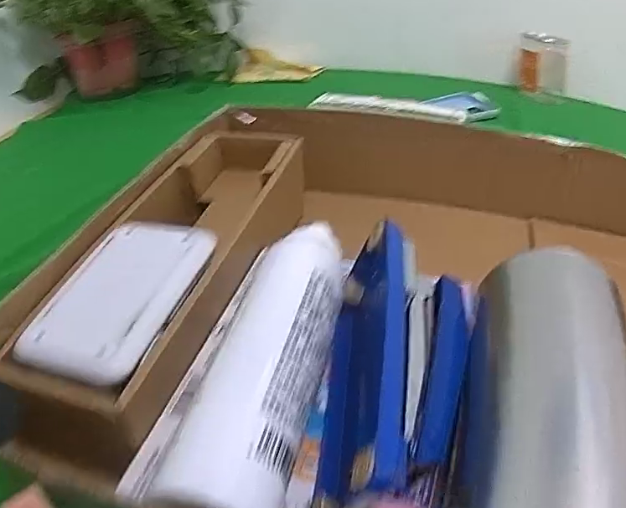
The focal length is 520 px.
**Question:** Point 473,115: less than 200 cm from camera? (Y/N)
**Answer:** Y

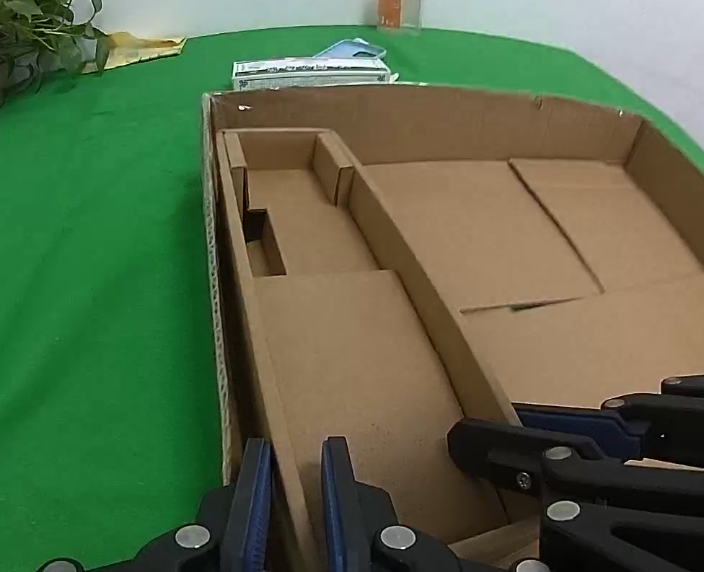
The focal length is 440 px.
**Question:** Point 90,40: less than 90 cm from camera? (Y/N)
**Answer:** Y

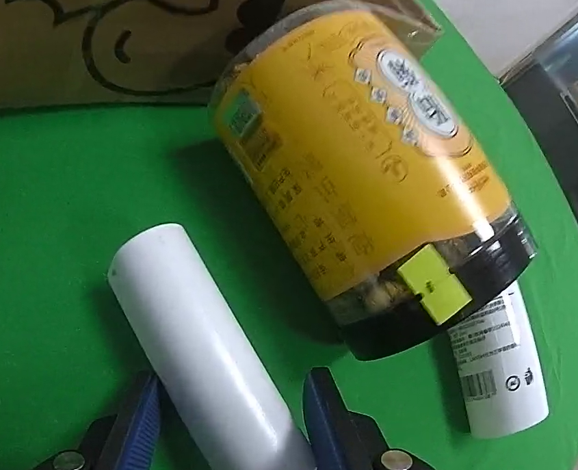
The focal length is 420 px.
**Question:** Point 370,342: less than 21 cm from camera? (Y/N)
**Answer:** Y

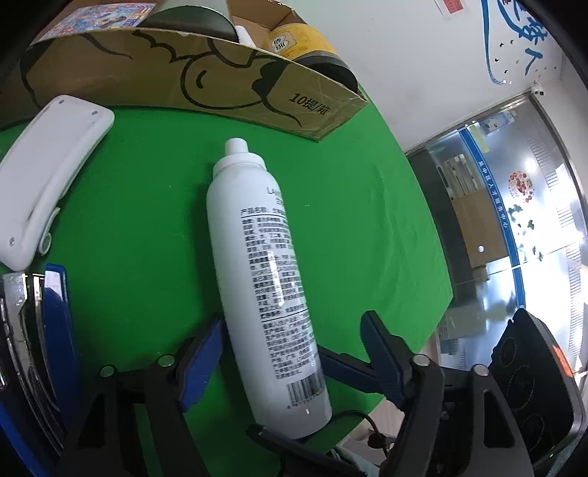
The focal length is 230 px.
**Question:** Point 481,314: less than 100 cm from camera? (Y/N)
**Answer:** N

